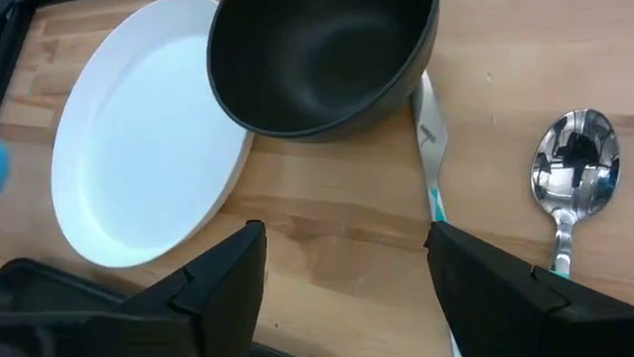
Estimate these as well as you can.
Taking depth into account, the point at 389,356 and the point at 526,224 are 11.1 centimeters apart.
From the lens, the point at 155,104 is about 37.2 centimeters away.
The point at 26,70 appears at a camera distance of 51.8 centimeters.
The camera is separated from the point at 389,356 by 21.9 centimeters.
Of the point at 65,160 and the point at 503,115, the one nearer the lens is the point at 503,115.
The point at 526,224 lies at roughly 20.3 centimeters from the camera.
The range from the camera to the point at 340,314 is 23.8 centimeters.
